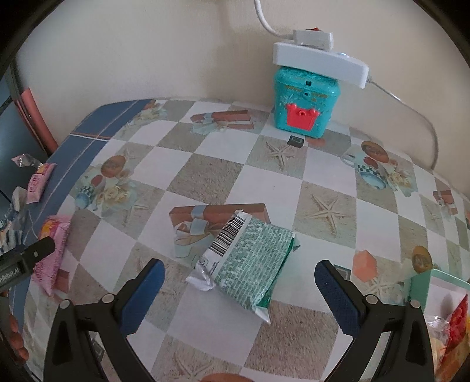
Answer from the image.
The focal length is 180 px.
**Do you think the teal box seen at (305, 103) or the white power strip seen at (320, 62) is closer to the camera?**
white power strip

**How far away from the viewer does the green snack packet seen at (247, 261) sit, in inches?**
4.6

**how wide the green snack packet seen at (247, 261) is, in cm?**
5.1

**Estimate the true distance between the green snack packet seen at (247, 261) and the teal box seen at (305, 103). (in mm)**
187

